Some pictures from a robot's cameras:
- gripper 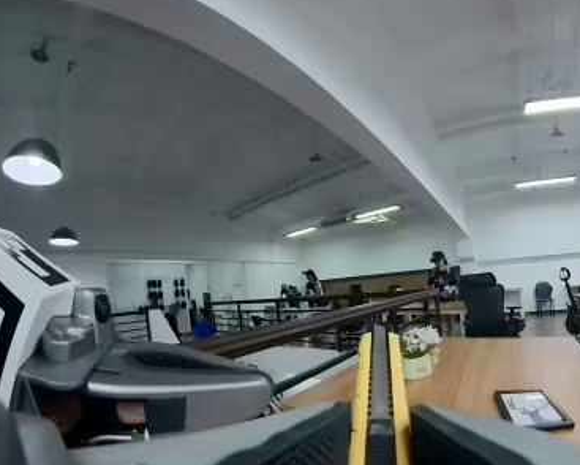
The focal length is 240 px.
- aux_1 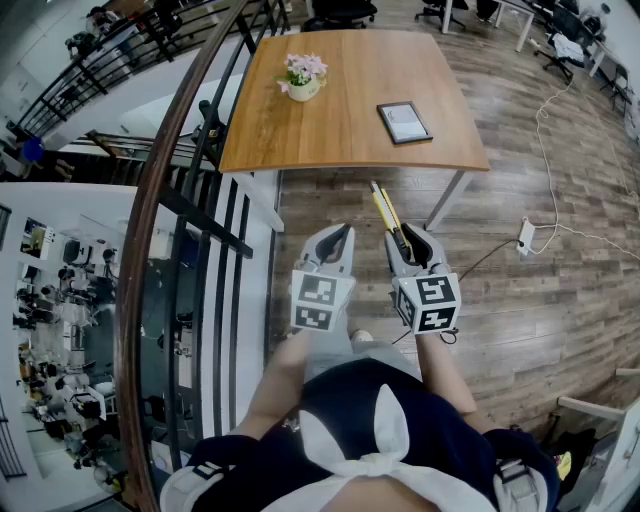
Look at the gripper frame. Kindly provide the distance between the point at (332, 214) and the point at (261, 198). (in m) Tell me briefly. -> 1.99 m
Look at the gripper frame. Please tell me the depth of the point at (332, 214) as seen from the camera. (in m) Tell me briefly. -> Estimated at 6.82 m.
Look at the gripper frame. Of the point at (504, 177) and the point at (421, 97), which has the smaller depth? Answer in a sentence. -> The nearer one is the point at (421, 97).
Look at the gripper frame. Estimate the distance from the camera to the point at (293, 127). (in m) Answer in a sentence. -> I'd estimate 3.58 m.
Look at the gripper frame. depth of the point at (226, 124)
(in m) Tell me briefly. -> Looks like 3.50 m.
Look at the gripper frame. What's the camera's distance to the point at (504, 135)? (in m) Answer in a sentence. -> The point at (504, 135) sits about 2.98 m away.
